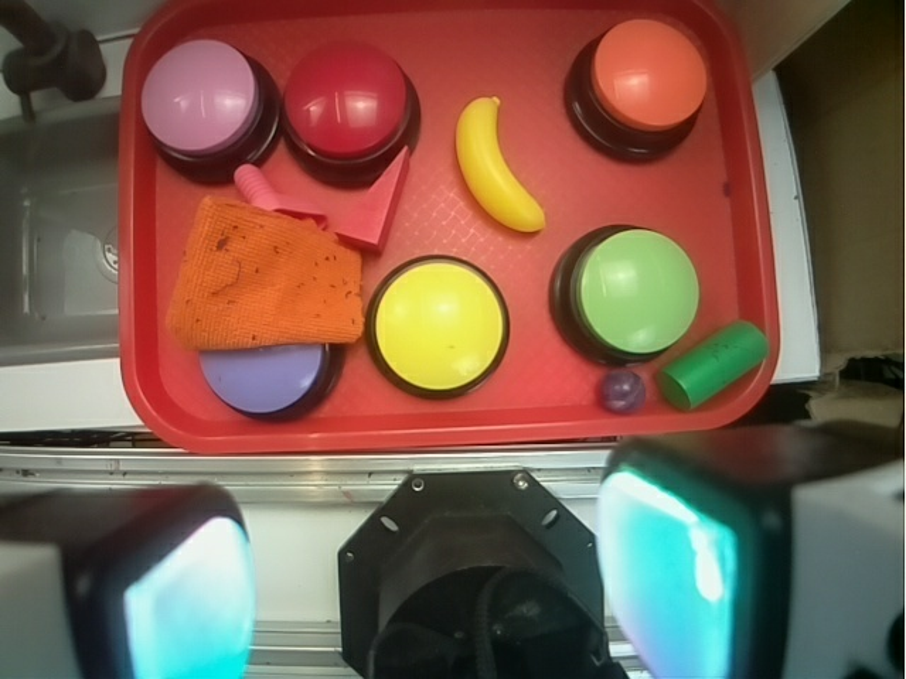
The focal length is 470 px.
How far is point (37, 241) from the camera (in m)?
0.308
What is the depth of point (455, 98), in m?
0.297
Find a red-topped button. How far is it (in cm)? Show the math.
Pixel: (348, 95)
Edges: (284, 95), (410, 113)
Size in the image = sqrt((410 - 284)**2 + (113 - 95)**2) = 127 px
Actual size ~ 7.4 cm
Depth = focal length * actual size / size in the image = 470 * 7.4 / 127 = 27.4 cm
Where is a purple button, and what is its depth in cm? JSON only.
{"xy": [262, 379], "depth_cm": 26.3}
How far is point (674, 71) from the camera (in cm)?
26.2
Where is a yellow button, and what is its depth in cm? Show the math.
Pixel: (436, 323)
Edges: (387, 376), (486, 277)
Size in the image = sqrt((486 - 387)**2 + (376 - 277)**2) = 140 px
Actual size ~ 8.0 cm
Depth = focal length * actual size / size in the image = 470 * 8.0 / 140 = 26.9 cm
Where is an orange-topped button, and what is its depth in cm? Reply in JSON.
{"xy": [649, 75], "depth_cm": 26.2}
